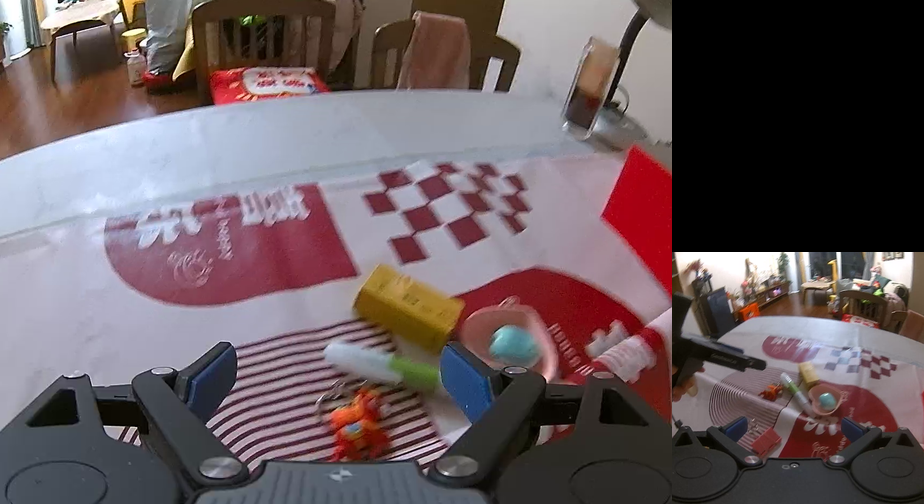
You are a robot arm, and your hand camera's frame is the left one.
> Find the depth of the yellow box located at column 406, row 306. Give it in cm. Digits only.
27.4
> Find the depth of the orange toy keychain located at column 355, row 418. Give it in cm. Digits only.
22.7
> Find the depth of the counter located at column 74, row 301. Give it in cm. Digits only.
27.8
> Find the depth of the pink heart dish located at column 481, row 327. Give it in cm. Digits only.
28.0
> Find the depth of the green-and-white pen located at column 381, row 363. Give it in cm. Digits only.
25.4
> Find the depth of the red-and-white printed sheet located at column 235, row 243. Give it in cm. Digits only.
34.1
